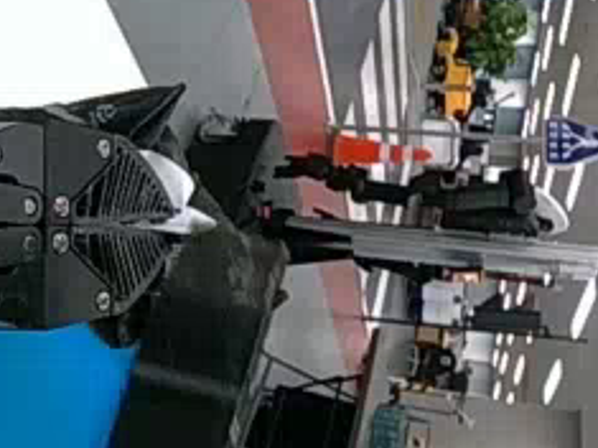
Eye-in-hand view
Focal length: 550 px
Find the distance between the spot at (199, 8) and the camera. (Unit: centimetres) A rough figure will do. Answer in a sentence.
Seen from the camera, the spot at (199, 8) lies at a depth of 220 centimetres.

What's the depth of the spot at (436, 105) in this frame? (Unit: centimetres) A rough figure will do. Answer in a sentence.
From the viewpoint of this photo, the spot at (436, 105) is 919 centimetres away.

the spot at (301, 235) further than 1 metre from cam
yep

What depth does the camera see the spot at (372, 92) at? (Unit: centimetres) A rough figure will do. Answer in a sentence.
The z-distance from the camera to the spot at (372, 92) is 536 centimetres.

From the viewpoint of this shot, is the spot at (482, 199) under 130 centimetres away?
nope

